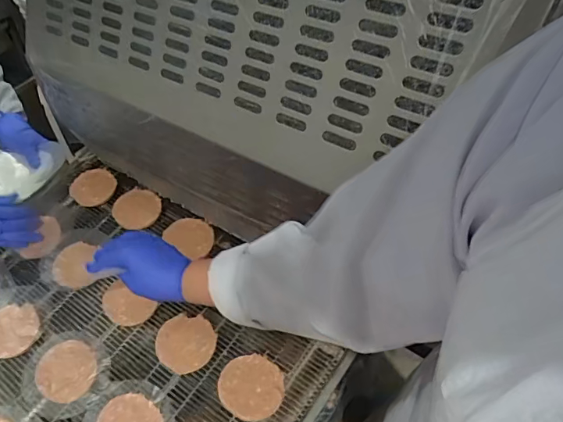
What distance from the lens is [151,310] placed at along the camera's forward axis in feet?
2.095

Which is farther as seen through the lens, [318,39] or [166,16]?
[166,16]

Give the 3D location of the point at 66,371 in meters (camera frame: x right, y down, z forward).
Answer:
(-0.304, 0.227, 0.590)

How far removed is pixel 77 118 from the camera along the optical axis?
734mm

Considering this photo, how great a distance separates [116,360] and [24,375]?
132 millimetres

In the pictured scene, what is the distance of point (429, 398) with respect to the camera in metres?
0.264

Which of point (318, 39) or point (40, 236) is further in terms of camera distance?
point (40, 236)

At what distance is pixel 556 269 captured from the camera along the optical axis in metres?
0.195

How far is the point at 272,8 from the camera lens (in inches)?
19.23

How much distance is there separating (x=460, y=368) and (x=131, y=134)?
0.571 m

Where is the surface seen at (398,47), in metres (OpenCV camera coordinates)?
(0.106, -0.148, 0.438)

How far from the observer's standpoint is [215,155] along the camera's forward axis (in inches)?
22.45

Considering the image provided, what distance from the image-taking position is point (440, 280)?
32.0cm

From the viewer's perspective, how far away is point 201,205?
2.232 feet

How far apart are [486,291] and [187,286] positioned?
0.366m

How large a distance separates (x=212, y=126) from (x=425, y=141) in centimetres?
30.1

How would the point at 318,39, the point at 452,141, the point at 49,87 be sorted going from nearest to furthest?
the point at 452,141
the point at 318,39
the point at 49,87

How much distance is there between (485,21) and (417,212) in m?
0.189

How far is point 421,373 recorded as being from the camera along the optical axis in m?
0.523

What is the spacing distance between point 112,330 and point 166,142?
0.286 m

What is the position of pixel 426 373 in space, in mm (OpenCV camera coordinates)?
(164, 185, 508)

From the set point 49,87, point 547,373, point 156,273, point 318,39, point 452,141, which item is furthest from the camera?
point 49,87

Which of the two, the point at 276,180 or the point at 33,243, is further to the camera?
the point at 33,243
